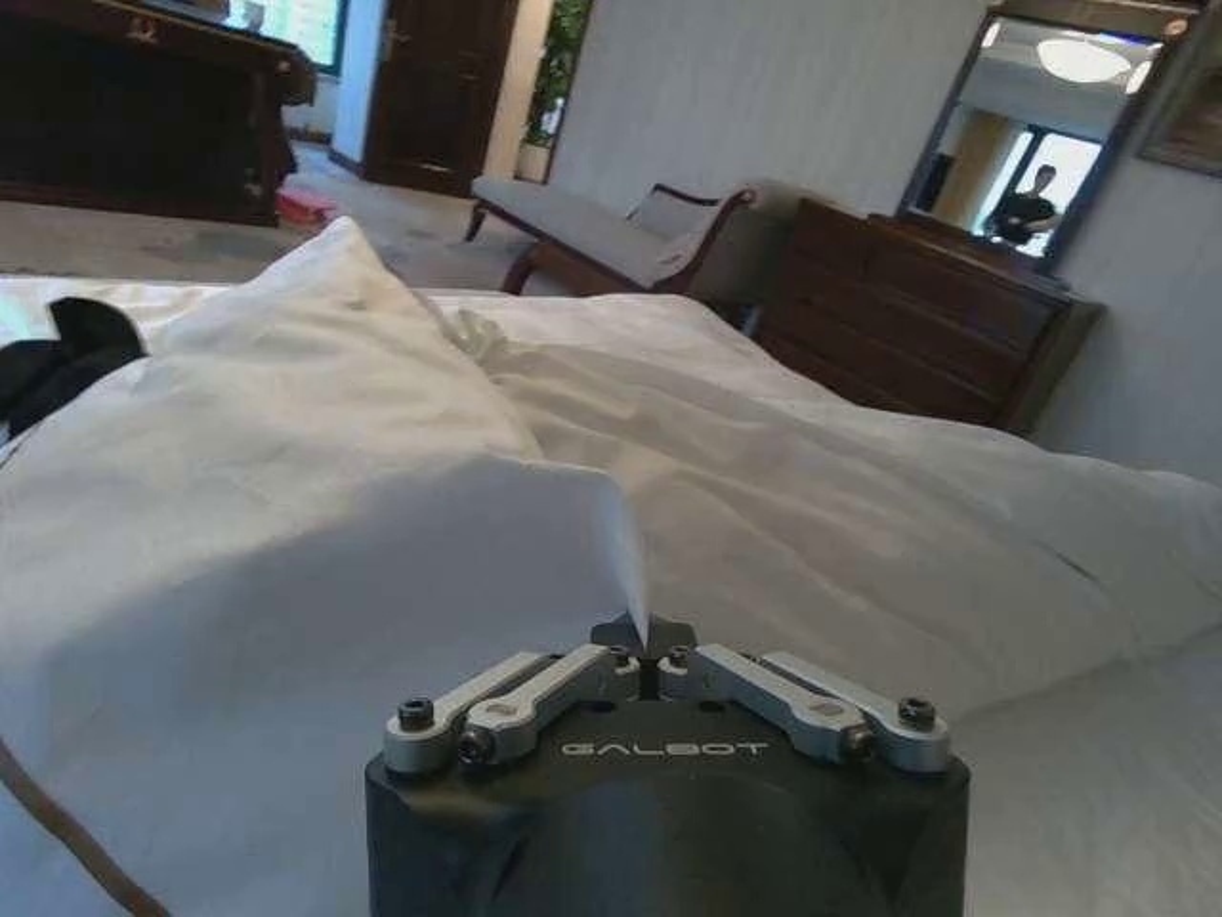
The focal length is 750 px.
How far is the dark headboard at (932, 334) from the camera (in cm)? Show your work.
Real size ≈ 113.3 cm
Opposite edges: (784, 276), (1054, 382)
Size in pixels = √((1054 − 784)² + (382 − 276)²) = 290 px
Distance = focal length × real size ÷ size in pixels = 750 × 113.3 ÷ 290 = 293.0 cm
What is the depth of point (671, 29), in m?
4.04
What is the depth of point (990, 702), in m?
0.79
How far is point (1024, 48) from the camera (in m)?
2.88
